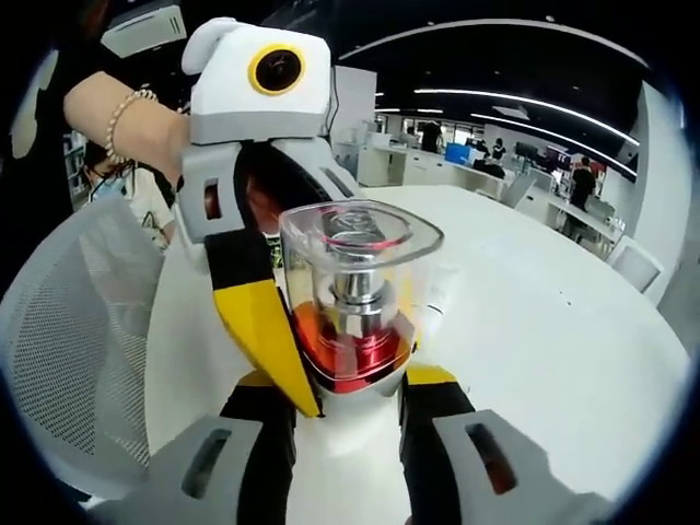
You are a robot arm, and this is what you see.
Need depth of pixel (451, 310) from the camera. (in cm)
27.2
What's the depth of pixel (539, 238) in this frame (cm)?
52.4
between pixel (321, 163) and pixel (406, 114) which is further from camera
pixel (406, 114)
